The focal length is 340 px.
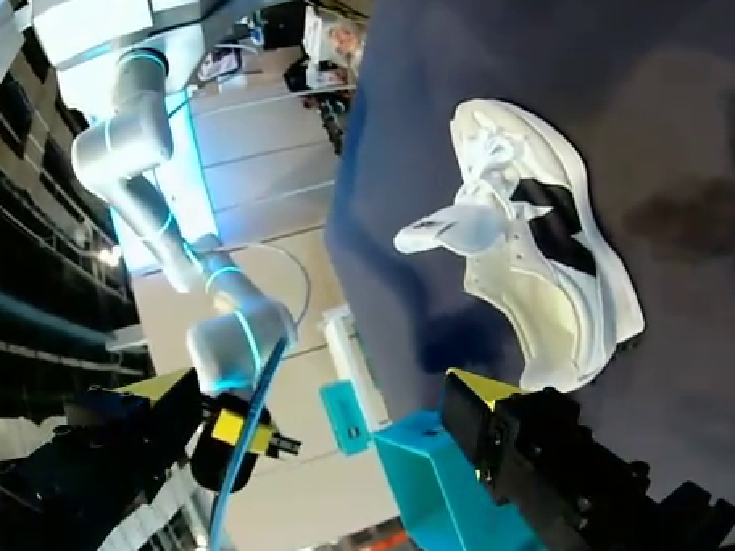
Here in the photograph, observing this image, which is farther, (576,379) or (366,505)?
(366,505)

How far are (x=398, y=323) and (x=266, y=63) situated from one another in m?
2.829

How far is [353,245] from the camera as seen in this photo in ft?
3.022

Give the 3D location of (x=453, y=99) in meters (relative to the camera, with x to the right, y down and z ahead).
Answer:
(0.114, -0.216, 0.377)

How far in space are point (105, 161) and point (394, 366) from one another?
2.649ft

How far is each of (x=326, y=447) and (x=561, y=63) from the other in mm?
2489

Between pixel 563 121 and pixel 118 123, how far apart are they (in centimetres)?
61.8

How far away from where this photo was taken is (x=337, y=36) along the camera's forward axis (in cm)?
184.4

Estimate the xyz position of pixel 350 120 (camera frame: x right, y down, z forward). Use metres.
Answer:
(-0.030, -0.334, 0.680)

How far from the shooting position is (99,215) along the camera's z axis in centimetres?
542.2

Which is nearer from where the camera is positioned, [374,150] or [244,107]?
[374,150]

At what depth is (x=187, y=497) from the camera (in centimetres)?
545.6

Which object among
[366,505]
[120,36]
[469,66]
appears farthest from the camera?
[366,505]

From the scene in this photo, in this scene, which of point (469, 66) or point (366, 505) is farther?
point (366, 505)

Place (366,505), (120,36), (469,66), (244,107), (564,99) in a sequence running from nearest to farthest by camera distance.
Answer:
(564,99) < (469,66) < (120,36) < (366,505) < (244,107)

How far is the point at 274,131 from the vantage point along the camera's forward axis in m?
2.639

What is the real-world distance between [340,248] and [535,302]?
2.647ft

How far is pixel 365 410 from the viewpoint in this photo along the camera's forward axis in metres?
1.748

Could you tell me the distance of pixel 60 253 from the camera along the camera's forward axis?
4.451 m

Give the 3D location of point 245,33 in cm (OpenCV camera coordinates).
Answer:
(-91.2, -191.9, 207.1)

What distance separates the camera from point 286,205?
2.376 metres

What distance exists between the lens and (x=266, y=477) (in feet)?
6.787

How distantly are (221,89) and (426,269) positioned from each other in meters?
3.086
